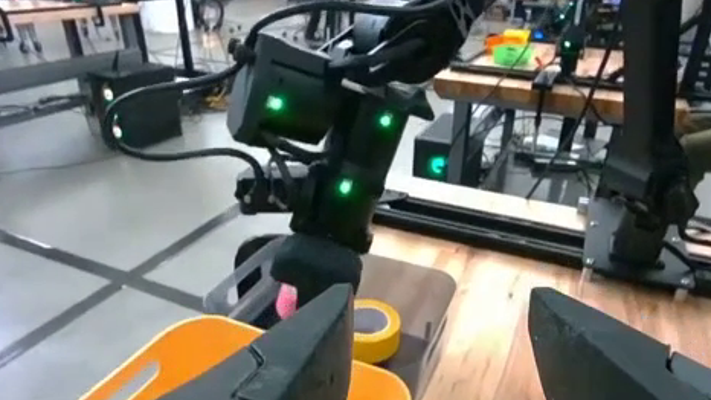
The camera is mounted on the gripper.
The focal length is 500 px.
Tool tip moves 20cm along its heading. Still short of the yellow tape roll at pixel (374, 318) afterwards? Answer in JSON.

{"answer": true}

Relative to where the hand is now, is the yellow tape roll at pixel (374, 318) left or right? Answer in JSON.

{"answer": "left"}

